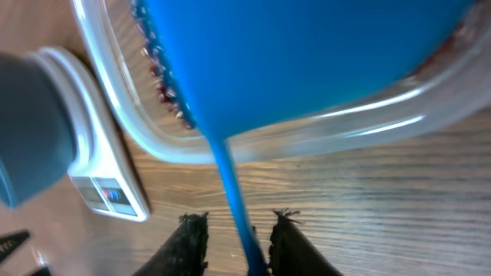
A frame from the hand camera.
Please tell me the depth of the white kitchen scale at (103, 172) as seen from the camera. I'd say 291 millimetres.
